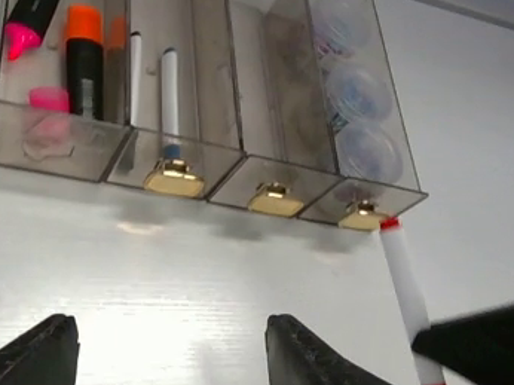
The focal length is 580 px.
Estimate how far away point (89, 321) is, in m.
0.36
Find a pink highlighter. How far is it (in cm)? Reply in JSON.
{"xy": [28, 21], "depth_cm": 40.7}
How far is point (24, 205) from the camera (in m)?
0.37
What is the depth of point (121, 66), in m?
0.39
